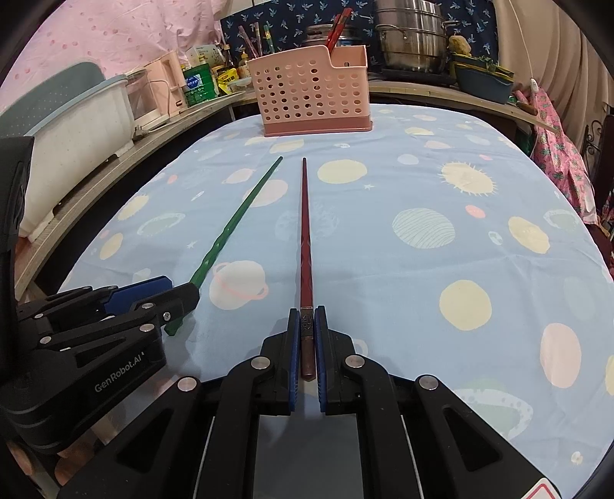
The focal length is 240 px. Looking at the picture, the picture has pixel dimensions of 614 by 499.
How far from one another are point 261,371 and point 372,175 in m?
0.210

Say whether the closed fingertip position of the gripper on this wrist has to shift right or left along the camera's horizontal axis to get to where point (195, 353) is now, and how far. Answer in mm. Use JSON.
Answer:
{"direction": "left", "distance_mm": 69}

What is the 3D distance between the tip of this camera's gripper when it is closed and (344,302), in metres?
0.023

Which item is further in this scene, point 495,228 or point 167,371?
point 495,228

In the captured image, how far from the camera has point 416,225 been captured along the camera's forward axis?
166 mm

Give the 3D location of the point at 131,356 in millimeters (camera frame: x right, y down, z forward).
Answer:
(-61, 34, 60)

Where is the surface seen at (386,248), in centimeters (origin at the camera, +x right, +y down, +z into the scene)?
(5.3, -0.7, 15.6)

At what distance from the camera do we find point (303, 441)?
0.279ft

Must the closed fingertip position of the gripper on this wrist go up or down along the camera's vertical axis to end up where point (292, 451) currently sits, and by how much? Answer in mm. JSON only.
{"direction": "down", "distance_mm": 52}

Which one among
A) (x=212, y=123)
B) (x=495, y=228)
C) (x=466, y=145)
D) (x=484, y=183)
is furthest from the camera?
(x=212, y=123)

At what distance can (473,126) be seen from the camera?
32.5cm

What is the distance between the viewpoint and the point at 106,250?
22.8 cm

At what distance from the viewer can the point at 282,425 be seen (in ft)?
0.300

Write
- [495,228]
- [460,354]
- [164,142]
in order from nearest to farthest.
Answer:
[460,354], [495,228], [164,142]

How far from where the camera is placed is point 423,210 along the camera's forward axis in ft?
0.578

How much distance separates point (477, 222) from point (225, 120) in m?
0.750

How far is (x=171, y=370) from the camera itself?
0.382 ft

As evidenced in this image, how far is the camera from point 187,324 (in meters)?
0.139

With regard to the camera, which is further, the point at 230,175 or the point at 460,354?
the point at 230,175

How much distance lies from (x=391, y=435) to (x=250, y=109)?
0.896m

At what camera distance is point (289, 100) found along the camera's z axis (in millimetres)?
314

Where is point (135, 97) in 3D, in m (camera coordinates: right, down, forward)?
(-0.589, -0.545, 0.502)

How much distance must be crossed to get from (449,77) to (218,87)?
38.51 inches

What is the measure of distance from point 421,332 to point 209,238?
0.179 m

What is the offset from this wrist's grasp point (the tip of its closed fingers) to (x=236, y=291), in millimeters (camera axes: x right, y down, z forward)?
(-49, -14, 22)

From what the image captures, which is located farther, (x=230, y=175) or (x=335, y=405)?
(x=230, y=175)

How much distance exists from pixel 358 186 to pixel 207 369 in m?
0.193
